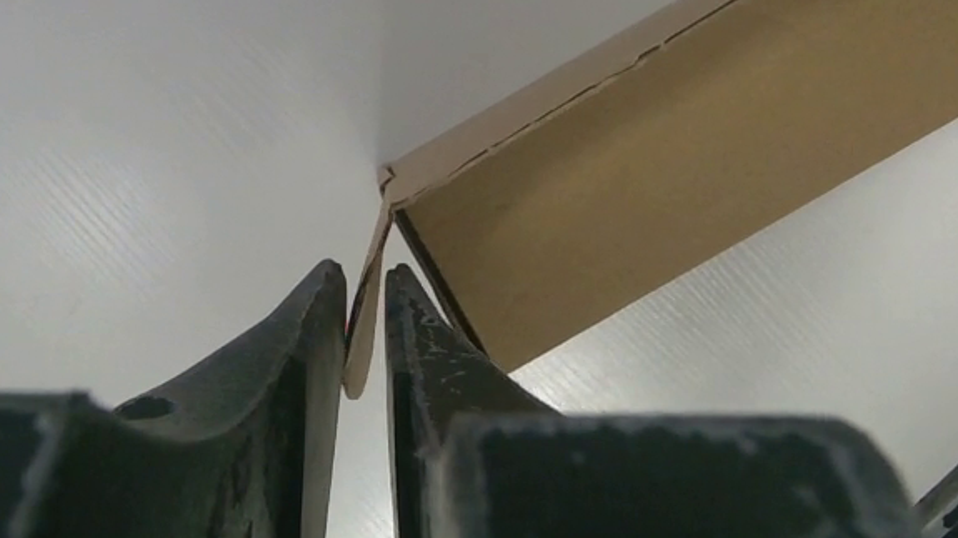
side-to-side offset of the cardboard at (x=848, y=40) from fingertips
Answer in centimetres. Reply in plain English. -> The arm's lateral step to align the jaws with the cardboard at (x=848, y=40) is 12.2 centimetres right.
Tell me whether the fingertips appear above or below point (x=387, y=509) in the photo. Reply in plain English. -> The fingertips appear above point (x=387, y=509) in the photo.
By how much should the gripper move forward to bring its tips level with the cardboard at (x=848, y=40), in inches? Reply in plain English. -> Along the gripper's pointing direction, the cardboard at (x=848, y=40) lies ahead of the fingertips by 2.6 inches.
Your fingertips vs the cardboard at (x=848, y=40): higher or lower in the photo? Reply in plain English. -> In the photo, the fingertips appear lower than the cardboard at (x=848, y=40).
